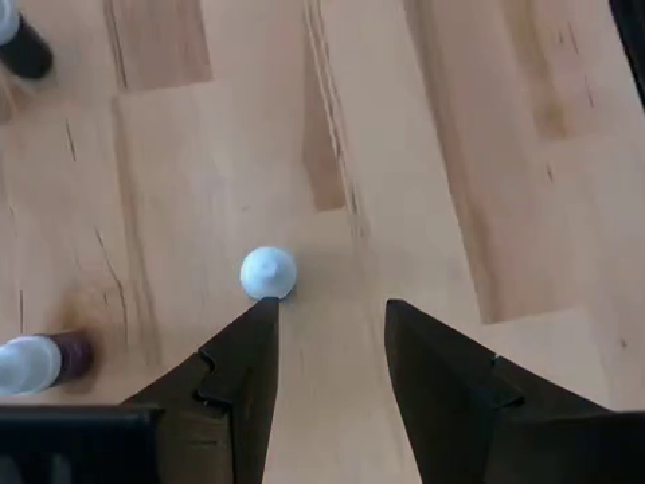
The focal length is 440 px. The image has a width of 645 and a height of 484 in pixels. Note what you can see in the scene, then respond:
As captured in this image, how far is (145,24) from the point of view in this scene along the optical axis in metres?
0.181

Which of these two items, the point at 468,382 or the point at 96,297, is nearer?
the point at 468,382

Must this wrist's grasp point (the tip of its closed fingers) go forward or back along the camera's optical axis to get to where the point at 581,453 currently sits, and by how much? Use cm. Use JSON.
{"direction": "back", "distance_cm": 6.4}

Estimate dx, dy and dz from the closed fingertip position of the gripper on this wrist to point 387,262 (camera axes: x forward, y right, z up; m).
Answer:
(0.065, 0.021, 0.012)

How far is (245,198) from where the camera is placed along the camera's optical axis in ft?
0.569

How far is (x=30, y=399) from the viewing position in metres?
0.154

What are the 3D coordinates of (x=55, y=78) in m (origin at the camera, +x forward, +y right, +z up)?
(0.174, -0.111, 0.068)

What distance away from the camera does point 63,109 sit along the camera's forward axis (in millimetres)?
172

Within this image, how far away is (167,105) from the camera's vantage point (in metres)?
0.176

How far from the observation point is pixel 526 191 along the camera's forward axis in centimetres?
18.4

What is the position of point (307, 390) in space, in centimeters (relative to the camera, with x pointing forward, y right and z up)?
(16.4, -0.6, -5.6)

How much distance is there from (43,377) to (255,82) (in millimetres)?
133

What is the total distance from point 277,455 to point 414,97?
6.03 inches

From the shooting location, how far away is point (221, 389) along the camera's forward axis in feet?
0.202

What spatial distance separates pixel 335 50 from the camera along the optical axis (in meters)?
0.187

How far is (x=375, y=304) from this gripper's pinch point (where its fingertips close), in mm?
64

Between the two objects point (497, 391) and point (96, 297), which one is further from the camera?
point (96, 297)

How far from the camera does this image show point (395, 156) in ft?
0.596

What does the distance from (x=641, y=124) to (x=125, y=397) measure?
240 millimetres

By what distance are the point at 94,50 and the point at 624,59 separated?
0.752 feet

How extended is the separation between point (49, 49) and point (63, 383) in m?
0.135

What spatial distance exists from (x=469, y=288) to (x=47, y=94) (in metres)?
0.189

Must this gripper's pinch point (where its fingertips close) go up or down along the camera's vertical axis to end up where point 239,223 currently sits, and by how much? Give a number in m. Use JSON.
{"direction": "up", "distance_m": 0.027}

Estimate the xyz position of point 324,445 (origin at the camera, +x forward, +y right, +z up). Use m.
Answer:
(0.162, 0.001, -0.076)
